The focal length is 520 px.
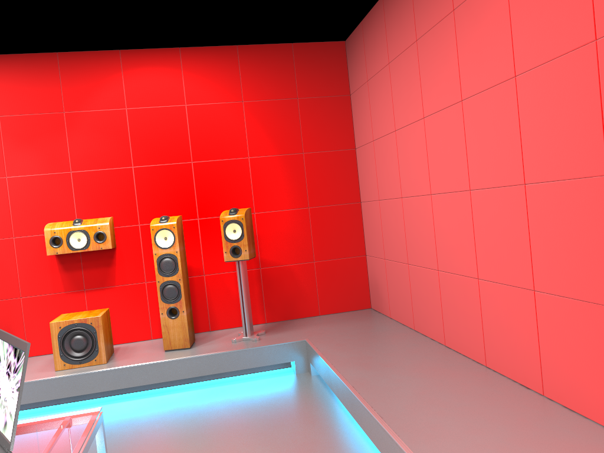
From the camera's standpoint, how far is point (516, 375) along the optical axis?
2.67m

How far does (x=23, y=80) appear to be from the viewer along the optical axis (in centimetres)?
430

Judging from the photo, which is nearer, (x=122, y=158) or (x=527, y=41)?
(x=527, y=41)

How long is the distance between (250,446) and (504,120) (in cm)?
213

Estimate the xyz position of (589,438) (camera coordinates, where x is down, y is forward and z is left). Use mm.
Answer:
(817, 2016, -1108)

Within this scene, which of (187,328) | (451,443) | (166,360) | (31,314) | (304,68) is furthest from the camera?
(304,68)

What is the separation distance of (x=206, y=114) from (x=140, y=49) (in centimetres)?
77

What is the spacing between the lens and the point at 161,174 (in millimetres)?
4528

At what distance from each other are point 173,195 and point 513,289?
2974 mm

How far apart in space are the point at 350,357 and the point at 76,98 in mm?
3092

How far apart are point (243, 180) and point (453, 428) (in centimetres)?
299

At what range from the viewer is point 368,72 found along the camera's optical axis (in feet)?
14.1

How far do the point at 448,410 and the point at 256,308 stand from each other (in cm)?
254

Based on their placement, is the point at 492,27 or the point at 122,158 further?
the point at 122,158

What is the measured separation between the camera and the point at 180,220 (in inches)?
165

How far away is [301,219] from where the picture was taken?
4.77 metres

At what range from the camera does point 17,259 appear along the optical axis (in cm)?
431

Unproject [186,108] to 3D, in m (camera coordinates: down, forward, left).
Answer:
(-1.03, 4.56, 1.01)

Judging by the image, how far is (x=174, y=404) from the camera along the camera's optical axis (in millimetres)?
3576

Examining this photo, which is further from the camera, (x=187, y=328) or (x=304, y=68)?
(x=304, y=68)

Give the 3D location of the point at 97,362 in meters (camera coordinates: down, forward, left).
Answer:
(1.00, 3.86, 1.51)

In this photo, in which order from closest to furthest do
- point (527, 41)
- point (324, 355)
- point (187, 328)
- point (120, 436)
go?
point (527, 41) < point (120, 436) < point (324, 355) < point (187, 328)

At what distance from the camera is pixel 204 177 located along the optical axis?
15.1 ft
